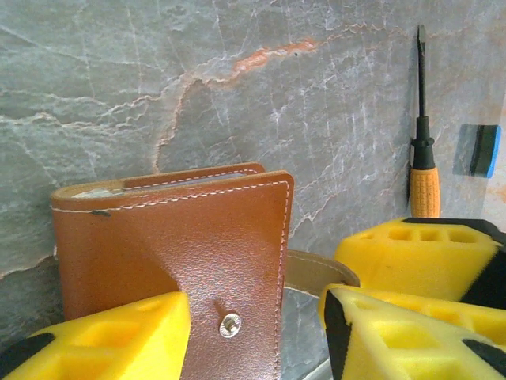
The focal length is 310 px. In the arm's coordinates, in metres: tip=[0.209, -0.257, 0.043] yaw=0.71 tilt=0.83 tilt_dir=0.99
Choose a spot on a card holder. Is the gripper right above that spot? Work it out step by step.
Card holder: pixel (174, 237)
Where the gripper would land: (225, 290)
Offset right in the image ≈ -0.016 m
Offset up in the image ≈ 0.023 m
Image right, in the arm's axes = (cos(yaw), sin(yaw)) = (cos(0.71), sin(0.71)) = (0.758, 0.652)
Image up, in the arm's axes = (-sin(yaw), cos(yaw)) = (-0.652, 0.758)
Move = offset right * image right + offset up * image up = -0.016 * (0.758, 0.652) + 0.023 * (-0.652, 0.758) = (-0.027, 0.007) m
Target = tip + move = (0.209, -0.257) + (-0.027, 0.007) = (0.182, -0.250) m
Distance to move = sqrt((-0.027)^2 + 0.007^2) = 0.028 m
Lined up (within 0.02 m)? 0.028 >= 0.02, so no
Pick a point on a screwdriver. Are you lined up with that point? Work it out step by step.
Screwdriver: pixel (423, 158)
Where the gripper would land: (225, 290)
Offset right in the image ≈ 0.213 m
Offset up in the image ≈ 0.018 m
Image right, in the arm's axes = (cos(yaw), sin(yaw)) = (cos(0.71), sin(0.71)) = (0.758, 0.652)
Image up, in the arm's axes = (-sin(yaw), cos(yaw)) = (-0.652, 0.758)
Move = offset right * image right + offset up * image up = 0.213 * (0.758, 0.652) + 0.018 * (-0.652, 0.758) = (0.150, 0.153) m
Target = tip + move = (0.209, -0.257) + (0.150, 0.153) = (0.359, -0.104) m
Distance to move = sqrt(0.150^2 + 0.153^2) = 0.214 m
Lined up (within 0.02 m)? 0.214 >= 0.02, so no
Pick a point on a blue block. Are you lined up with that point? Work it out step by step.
Blue block: pixel (480, 149)
Where the gripper would land: (225, 290)
Offset right in the image ≈ 0.446 m
Offset up in the image ≈ 0.004 m
Image right, in the arm's axes = (cos(yaw), sin(yaw)) = (cos(0.71), sin(0.71)) = (0.758, 0.652)
Image up, in the arm's axes = (-sin(yaw), cos(yaw)) = (-0.652, 0.758)
Move = offset right * image right + offset up * image up = 0.446 * (0.758, 0.652) + 0.004 * (-0.652, 0.758) = (0.335, 0.294) m
Target = tip + move = (0.209, -0.257) + (0.335, 0.294) = (0.544, 0.037) m
Distance to move = sqrt(0.335^2 + 0.294^2) = 0.446 m
Lined up (within 0.02 m)? 0.446 >= 0.02, so no
